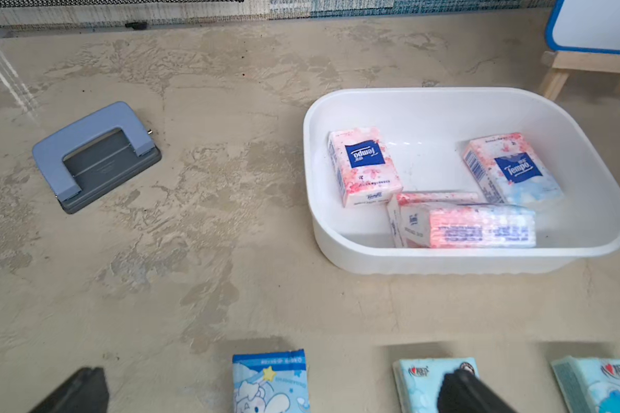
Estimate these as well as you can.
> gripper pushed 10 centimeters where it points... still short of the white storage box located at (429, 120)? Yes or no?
yes
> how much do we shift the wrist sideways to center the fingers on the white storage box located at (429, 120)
15.4 centimeters right
